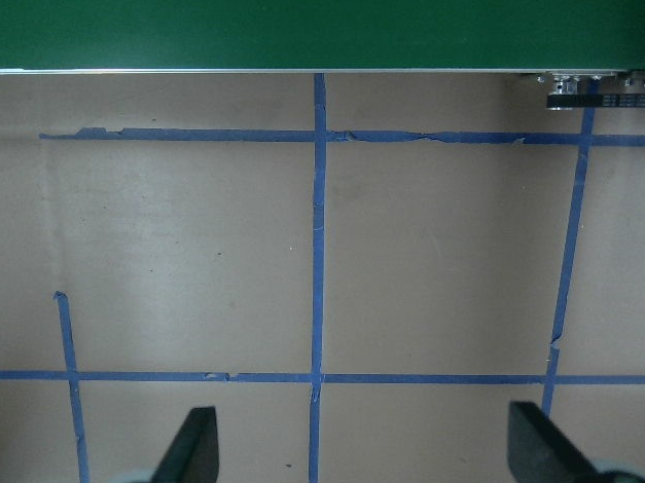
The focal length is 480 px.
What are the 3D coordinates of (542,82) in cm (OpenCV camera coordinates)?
(19.2, -13.9, 41.7)

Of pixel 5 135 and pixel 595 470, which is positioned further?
pixel 5 135

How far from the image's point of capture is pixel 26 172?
435 mm

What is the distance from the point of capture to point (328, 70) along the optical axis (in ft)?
1.14

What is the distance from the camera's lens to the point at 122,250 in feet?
1.49

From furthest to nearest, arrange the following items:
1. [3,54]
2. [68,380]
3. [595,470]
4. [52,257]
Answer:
[68,380] > [52,257] > [3,54] > [595,470]

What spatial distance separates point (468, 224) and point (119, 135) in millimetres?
328

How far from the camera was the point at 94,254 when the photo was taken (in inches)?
17.88

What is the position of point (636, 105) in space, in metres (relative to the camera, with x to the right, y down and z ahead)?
(0.244, -0.106, 0.370)

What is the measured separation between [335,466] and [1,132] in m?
0.46

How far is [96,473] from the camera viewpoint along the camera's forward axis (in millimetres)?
514

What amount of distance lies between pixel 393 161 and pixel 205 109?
0.571 feet

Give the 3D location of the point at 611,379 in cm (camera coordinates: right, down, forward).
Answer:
(29.8, 14.3, 49.0)

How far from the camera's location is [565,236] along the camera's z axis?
0.45m

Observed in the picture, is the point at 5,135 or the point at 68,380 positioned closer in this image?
the point at 5,135

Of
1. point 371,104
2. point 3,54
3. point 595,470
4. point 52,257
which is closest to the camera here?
point 595,470

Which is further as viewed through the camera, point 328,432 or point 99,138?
point 328,432

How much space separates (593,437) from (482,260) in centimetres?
23.8

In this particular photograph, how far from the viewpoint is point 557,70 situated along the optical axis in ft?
1.13

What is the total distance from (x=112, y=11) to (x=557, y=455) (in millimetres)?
372

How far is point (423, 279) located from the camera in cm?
46.2

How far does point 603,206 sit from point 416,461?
32.2cm

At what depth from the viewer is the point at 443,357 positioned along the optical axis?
1.582 feet
